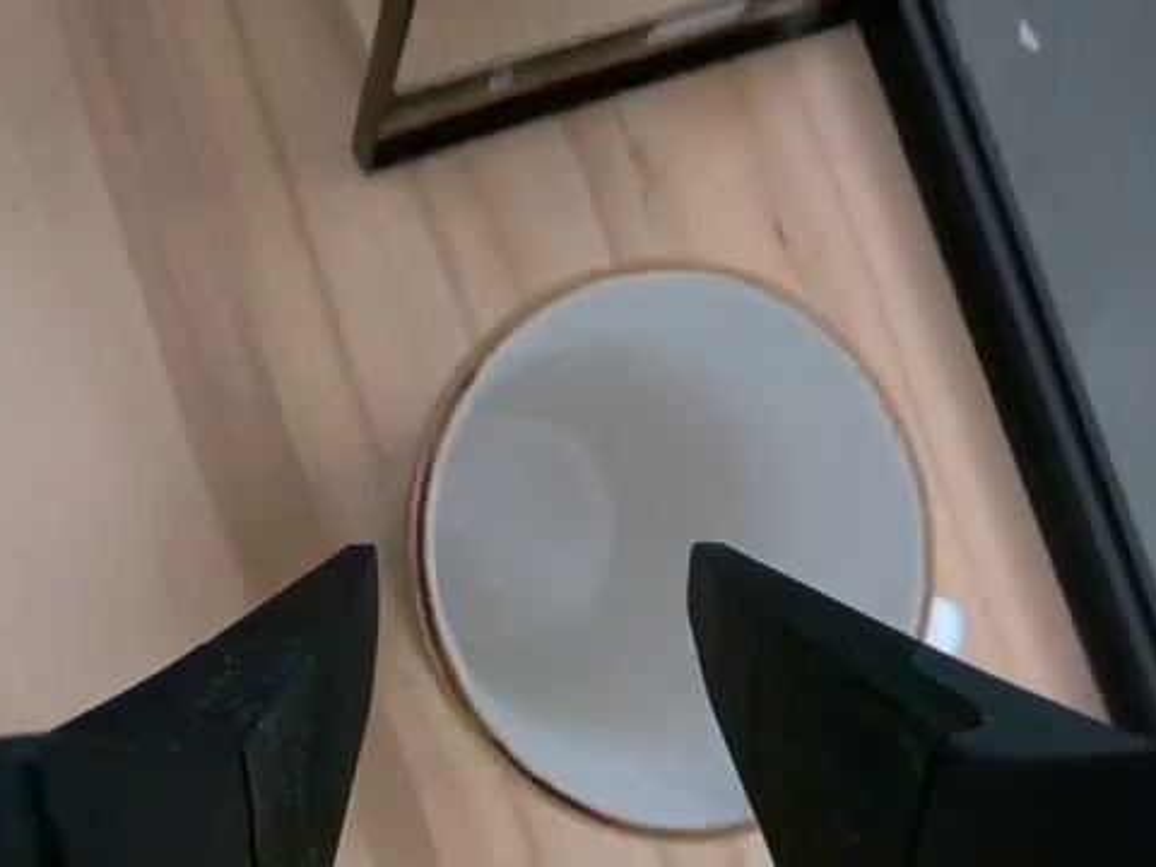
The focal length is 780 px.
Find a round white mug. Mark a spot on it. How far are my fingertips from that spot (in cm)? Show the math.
Where the fingertips would meet: at (543, 571), depth: about 10.9 cm
Round white mug: at (663, 420), depth: about 13.2 cm
Forward = object depth - fingertip depth = 13.2 - 10.9 = 2.3 cm
Right of the fingertips: about 2.2 cm
Down from the fingertips: about -2.2 cm
Straight-line distance = sqrt(forward^2 + right^2 + down^2) = sqrt(2.3^2 + 2.2^2 + (-2.2)^2) = 3.9 cm
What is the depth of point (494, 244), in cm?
25.2
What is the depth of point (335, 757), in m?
0.083
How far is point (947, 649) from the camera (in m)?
0.280
